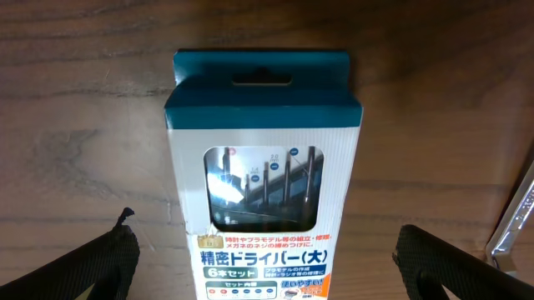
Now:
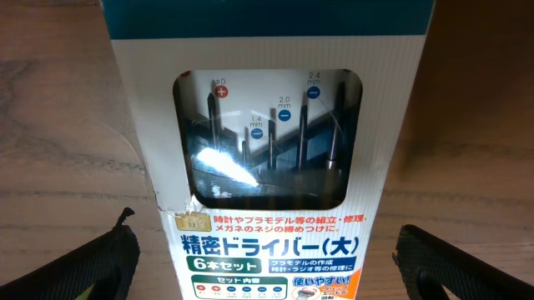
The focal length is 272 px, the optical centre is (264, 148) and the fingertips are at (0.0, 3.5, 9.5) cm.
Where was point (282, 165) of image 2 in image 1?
[273, 200]
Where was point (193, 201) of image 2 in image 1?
[212, 227]
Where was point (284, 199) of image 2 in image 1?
[274, 224]
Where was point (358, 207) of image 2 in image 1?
[325, 228]
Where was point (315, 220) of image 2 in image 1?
[296, 238]
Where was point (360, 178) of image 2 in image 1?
[325, 209]
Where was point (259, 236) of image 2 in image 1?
[257, 251]
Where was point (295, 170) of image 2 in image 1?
[282, 203]
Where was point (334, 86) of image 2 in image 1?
[307, 148]
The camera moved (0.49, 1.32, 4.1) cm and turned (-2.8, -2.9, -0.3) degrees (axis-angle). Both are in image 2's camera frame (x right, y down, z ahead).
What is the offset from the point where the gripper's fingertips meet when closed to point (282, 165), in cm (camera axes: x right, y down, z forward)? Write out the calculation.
In image 1: (273, 200)
Lens distortion: small
Without the rotation = (273, 200) rotated by (2.8, 2.9, 0.3) degrees = (286, 187)
Disparity in y = 187 − 165 = 22 px
Pixels from centre = 187 − 148 = 39 px
Depth = (focal length × move down − pixels from centre × move ahead) / disparity = (272 × 1.32 − 39 × 4.1) / 22 = (359.04 − 159.9) / 22 = 199.14 / 22 = 9.1 cm
Right of the camera = (x − centre x) × depth / focal length = (282 − 264) × 9.1 / 272 = 0.6 cm
Down from the camera = (y − centre y) × depth / focal length = (165 − 148) × 9.1 / 272 = 0.6 cm
Offset = (right, down, depth) − fingertips = (0.6, 0.6, 9.1) − (0.0, 3.5, 9.5) = (0.6, -2.9, -0.4) cm
Would the fingertips close on that exact spot? no
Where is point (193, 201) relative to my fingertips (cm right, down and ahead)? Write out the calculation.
In image 1: (212, 227)
Lens distortion: small
Without the rotation = (212, 227) rotated by (2.8, 2.9, 0.3) degrees = (226, 212)
Disparity in x = 226 − 193 = 33 px
Pixels from centre = 226 − 264 = -38 px
Depth = (focal length × move right − pixels from centre × move ahead) / disparity = (272 × 0.49 − (-38) × 4.1) / 33 = (133.28 − (-155.8)) / 33 = 289.08 / 33 = 8.8 cm
Right of the camera = (x − centre x) × depth / focal length = (193 − 264) × 8.8 / 272 = -2.3 cm
Down from the camera = (y − centre y) × depth / focal length = (201 − 148) × 8.8 / 272 = 1.7 cm
Offset = (right, down, depth) − fingertips = (-2.3, 1.7, 8.8) − (0.0, 3.5, 9.5) = (-2.3, -1.8, -0.7) cm
Would the fingertips close on that exact spot? no
